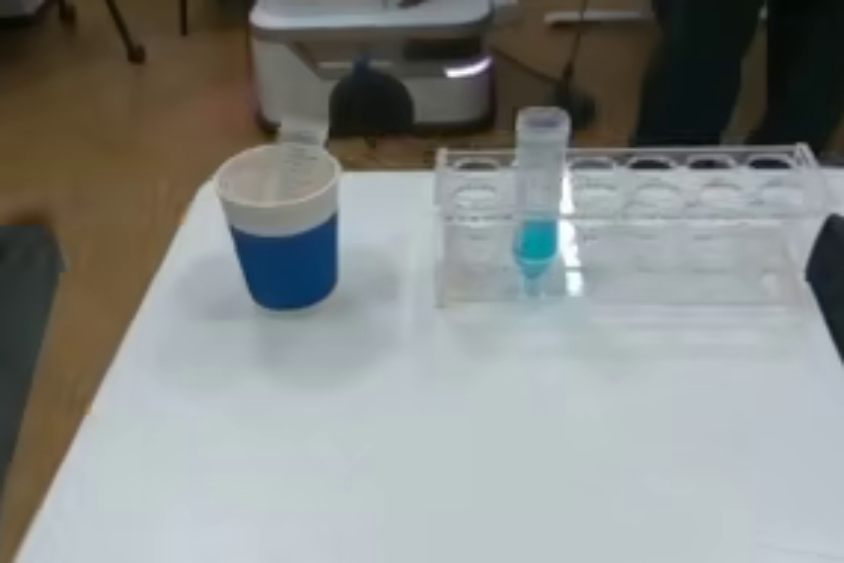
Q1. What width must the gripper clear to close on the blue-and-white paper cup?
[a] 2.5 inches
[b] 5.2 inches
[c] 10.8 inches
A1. a

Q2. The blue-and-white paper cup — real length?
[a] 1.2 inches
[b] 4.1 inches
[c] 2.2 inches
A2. b

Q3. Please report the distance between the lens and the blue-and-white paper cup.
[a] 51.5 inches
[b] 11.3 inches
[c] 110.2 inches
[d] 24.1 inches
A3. d

